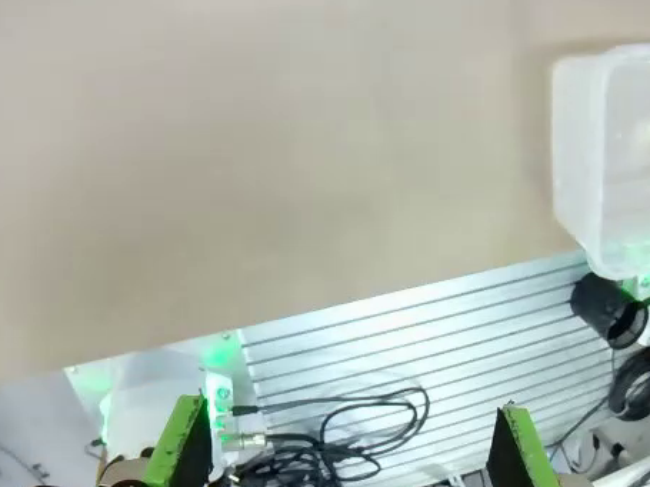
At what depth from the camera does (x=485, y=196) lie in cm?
47.8

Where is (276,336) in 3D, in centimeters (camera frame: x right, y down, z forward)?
(-6.3, 12.0, 66.5)

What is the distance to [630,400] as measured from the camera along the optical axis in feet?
2.711

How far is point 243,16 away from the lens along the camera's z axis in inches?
15.04

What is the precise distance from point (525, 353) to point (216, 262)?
0.529m

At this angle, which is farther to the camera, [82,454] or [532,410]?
[82,454]

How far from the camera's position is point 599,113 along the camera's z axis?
0.352 metres

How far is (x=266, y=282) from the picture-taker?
1.557ft

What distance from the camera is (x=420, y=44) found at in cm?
41.3

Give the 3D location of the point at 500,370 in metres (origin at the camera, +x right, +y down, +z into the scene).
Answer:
(0.275, 0.195, 0.759)

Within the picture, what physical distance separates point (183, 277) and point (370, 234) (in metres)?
0.175

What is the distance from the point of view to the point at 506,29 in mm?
418

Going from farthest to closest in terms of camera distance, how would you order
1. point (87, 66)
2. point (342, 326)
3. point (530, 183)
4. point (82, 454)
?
point (82, 454)
point (342, 326)
point (530, 183)
point (87, 66)

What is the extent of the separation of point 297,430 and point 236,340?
0.592 feet

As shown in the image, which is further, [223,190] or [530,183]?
[530,183]

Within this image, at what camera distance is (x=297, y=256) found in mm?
469

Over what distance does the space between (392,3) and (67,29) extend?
0.864ft

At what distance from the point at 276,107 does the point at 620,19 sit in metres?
0.354

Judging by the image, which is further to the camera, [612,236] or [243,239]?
[612,236]

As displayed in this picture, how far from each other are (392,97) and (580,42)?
0.660 ft

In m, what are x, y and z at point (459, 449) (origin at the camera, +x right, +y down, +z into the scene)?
(0.230, 0.347, 0.813)

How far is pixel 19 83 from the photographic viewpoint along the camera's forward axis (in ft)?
1.196

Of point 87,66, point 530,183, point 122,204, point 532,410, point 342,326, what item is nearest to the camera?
point 87,66
